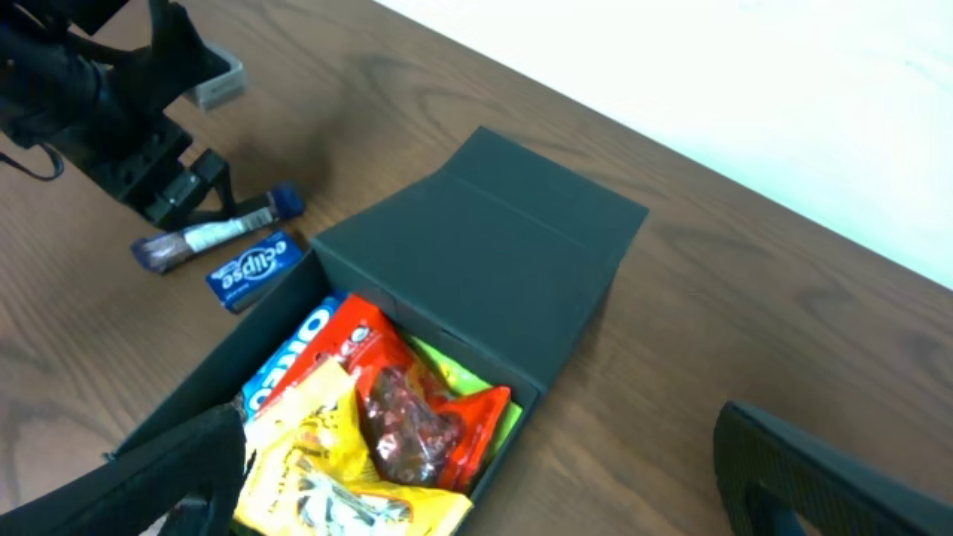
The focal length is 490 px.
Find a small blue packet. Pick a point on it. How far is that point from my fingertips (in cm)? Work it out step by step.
Where the fingertips would meet: at (471, 442), depth ≈ 9.5 cm
Small blue packet: at (240, 282), depth ≈ 40.5 cm
Ahead = object depth - fingertip depth = 40.5 - 9.5 = 31.0 cm
Right of the fingertips ≈ -19.5 cm
Down from the fingertips ≈ -2.1 cm
Distance = sqrt(ahead^2 + right^2 + down^2) = sqrt(31.0^2 + (-19.5)^2 + (-2.1)^2) = 36.7 cm
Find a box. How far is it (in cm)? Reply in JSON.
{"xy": [484, 252], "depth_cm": 41.5}
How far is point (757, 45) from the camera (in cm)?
43.7
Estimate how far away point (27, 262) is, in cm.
43.5
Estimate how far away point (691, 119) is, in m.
0.515
